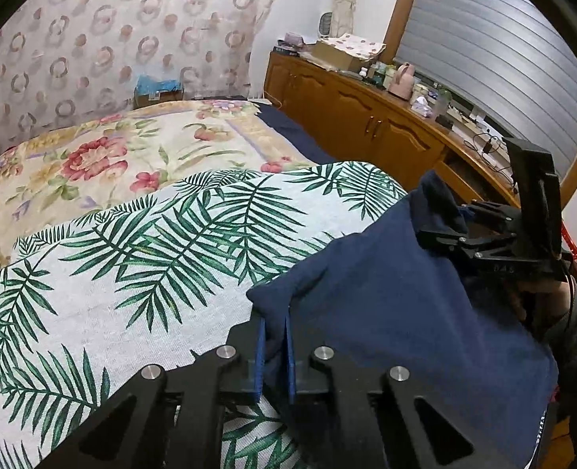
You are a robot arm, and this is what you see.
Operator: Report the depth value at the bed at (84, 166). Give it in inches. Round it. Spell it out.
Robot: twenty-one inches
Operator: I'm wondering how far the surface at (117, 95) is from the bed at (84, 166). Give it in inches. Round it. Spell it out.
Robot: forty-two inches
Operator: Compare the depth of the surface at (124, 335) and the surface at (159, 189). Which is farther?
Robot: the surface at (159, 189)
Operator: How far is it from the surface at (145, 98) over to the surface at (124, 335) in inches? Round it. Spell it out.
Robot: sixty-three inches
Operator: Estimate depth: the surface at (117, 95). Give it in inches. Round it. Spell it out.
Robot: forty-four inches
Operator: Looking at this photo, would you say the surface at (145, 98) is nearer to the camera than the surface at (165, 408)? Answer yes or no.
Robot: no
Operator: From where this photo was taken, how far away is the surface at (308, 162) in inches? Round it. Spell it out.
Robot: thirty-two inches
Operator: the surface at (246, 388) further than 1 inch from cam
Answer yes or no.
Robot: yes
